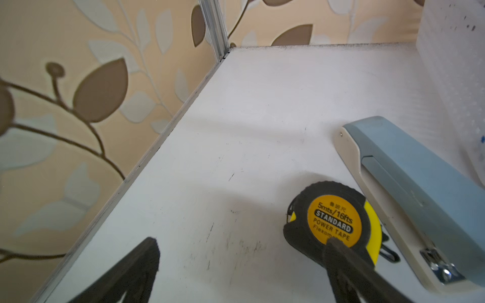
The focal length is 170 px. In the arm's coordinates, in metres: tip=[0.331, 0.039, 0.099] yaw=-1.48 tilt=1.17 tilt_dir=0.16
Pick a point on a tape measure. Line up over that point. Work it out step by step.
Tape measure: at (333, 222)
Spot straight below the gripper: (255, 272)
Offset right in the image ≈ 0.071 m
Offset up in the image ≈ 0.027 m
Image right, in the arm's axes = (cos(yaw), sin(yaw)) = (cos(-1.48), sin(-1.48)) = (0.091, -0.996)
Image up, in the arm's axes = (-sin(yaw), cos(yaw)) = (0.996, 0.091)
Move = offset right × image right + offset up × image up = 0.071 × (0.091, -0.996) + 0.027 × (0.996, 0.091) = (0.033, -0.068) m
New position = tip + move = (0.331, 0.039) + (0.033, -0.068) = (0.364, -0.029) m
Distance to move = √(0.033² + (-0.068)²) = 0.076 m
Lined up to begin with (within 0.02 m)? 0.076 ≥ 0.02, so no
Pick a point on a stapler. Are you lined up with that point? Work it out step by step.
Stapler: at (409, 188)
Spot straight below the gripper: (255, 272)
Offset right in the image ≈ 0.125 m
Offset up in the image ≈ 0.040 m
Image right, in the arm's axes = (cos(yaw), sin(yaw)) = (cos(-1.48), sin(-1.48)) = (0.091, -0.996)
Image up, in the arm's axes = (-sin(yaw), cos(yaw)) = (0.996, 0.091)
Move = offset right × image right + offset up × image up = 0.125 × (0.091, -0.996) + 0.040 × (0.996, 0.091) = (0.051, -0.121) m
New position = tip + move = (0.331, 0.039) + (0.051, -0.121) = (0.382, -0.082) m
Distance to move = √(0.051² + (-0.121)²) = 0.131 m
Lined up (within 0.02 m)? 0.131 ≥ 0.02, so no
